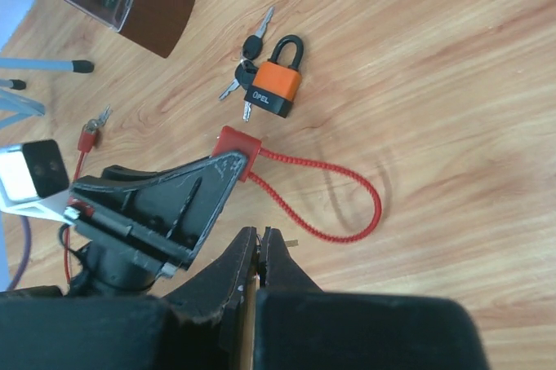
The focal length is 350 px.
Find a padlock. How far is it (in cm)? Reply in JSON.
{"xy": [271, 93], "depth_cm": 31.8}
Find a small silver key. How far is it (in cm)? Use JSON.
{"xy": [247, 103], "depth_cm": 35.8}
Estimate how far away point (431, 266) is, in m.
0.264
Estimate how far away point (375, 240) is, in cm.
28.9
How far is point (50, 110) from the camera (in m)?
0.612
